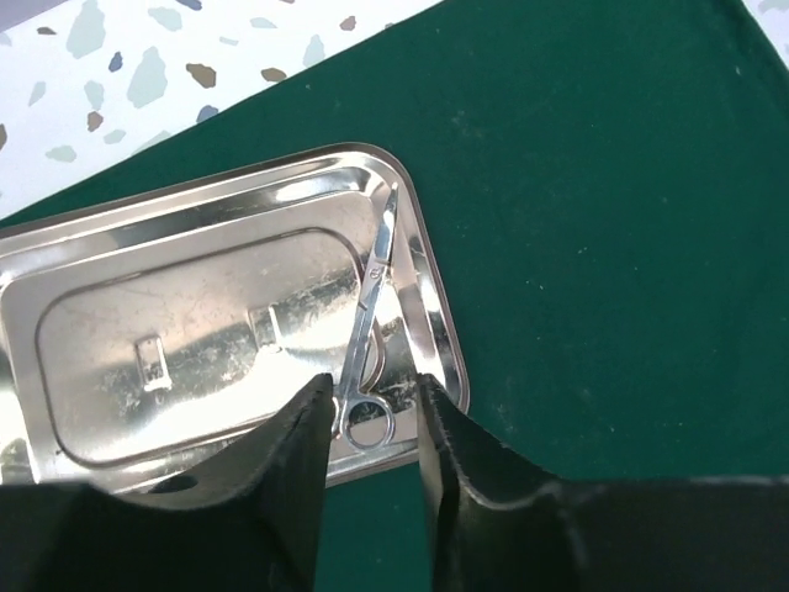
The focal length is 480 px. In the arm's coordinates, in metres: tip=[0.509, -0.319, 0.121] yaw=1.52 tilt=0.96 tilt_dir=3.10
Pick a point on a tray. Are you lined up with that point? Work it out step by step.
Tray: at (170, 313)
Going straight down, the gripper lands at: (384, 370)
Gap right in the picture ~ -0.111 m
Gap up in the picture ~ 0.027 m
Picture right, in the arm's axes = (cos(yaw), sin(yaw)) = (cos(1.52), sin(1.52)) = (0.051, 0.999)
Picture up, in the arm's axes = (-sin(yaw), cos(yaw)) = (-0.999, 0.051)
Move = gap right * picture right + gap up * picture up = -0.111 * (0.051, 0.999) + 0.027 * (-0.999, 0.051) = (-0.033, -0.110) m
New position = tip + move = (0.509, -0.319) + (-0.033, -0.110) = (0.476, -0.429) m
Distance to move = sqrt((-0.033)**2 + (-0.110)**2) = 0.115 m
Lined up (within 0.02 m)? 0.115 >= 0.02, so no
